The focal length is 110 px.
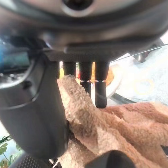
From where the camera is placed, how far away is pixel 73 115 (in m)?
0.082

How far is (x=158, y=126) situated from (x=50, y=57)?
10.4 cm

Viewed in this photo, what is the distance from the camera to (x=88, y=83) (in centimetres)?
14.1

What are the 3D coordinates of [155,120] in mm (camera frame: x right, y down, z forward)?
(65, 34, 99)

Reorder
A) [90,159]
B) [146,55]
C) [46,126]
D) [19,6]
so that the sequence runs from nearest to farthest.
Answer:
[19,6]
[46,126]
[90,159]
[146,55]

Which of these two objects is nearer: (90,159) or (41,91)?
(41,91)

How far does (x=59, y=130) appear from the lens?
68 mm

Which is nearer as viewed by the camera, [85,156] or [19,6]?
[19,6]

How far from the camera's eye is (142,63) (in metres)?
0.925

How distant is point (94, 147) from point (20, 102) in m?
0.064

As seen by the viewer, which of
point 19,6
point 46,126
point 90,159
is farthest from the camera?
point 90,159

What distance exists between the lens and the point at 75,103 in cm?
8.6

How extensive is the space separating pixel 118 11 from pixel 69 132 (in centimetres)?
8.2

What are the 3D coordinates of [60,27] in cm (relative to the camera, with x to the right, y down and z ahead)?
(-1.0, -2.4, 4.4)

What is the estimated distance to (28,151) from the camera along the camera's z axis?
0.063 m

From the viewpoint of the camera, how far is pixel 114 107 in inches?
4.50

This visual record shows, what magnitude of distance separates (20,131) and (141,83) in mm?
909

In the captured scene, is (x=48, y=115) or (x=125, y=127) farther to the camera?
(x=125, y=127)

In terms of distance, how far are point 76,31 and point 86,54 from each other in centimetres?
2.1

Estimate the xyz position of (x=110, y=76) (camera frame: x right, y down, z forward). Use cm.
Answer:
(10.5, -3.0, 43.6)

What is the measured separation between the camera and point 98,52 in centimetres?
6.2

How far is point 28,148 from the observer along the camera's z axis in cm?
6.1
